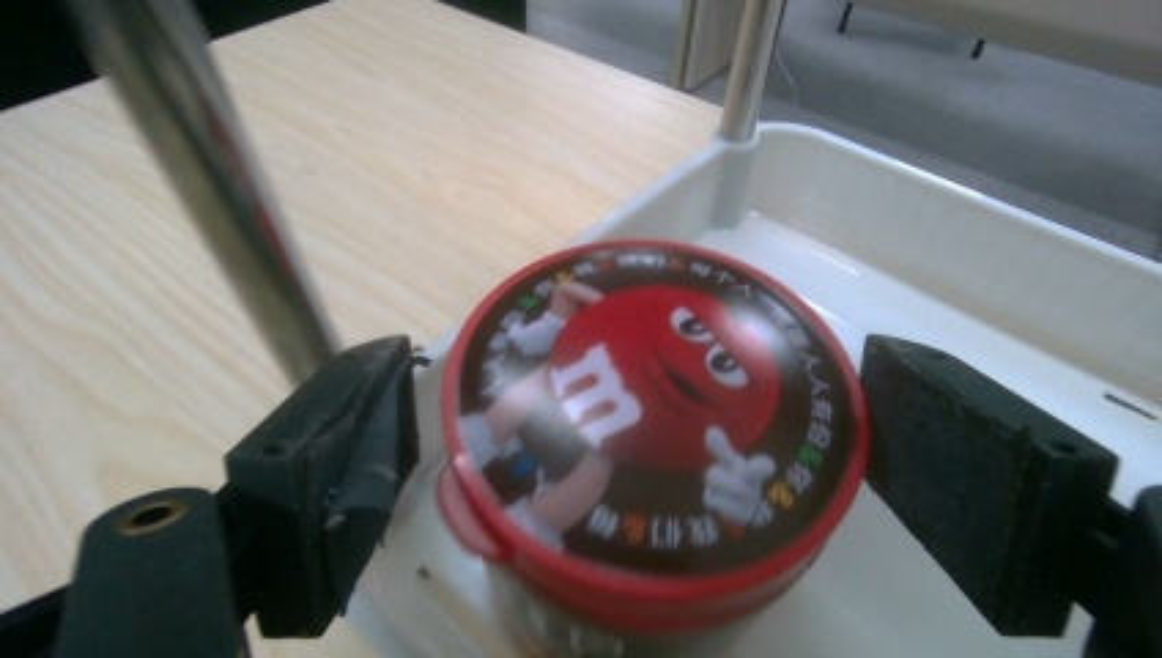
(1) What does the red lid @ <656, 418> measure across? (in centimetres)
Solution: Maybe 5.8 centimetres.
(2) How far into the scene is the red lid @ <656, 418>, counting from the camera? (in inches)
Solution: 3.2 inches or so.
